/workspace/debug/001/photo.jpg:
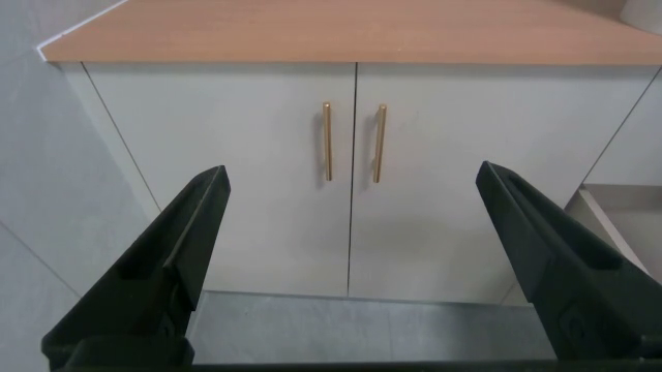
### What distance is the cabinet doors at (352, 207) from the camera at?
approx. 64.7 cm

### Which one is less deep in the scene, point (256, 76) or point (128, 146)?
point (256, 76)

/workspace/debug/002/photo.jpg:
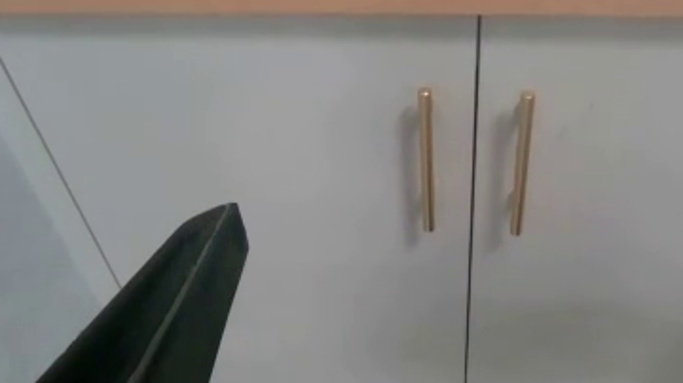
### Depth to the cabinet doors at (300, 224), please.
approx. 61.6 cm

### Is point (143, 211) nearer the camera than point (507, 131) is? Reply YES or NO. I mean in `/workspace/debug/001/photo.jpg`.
NO

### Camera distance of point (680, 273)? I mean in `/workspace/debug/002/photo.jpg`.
approx. 57.9 cm

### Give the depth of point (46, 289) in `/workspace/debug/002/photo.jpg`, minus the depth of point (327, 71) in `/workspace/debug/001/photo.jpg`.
20.2 cm

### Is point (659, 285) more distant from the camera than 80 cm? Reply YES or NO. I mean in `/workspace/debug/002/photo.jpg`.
NO

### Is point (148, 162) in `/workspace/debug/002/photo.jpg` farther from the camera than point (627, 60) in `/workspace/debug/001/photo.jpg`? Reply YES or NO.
YES

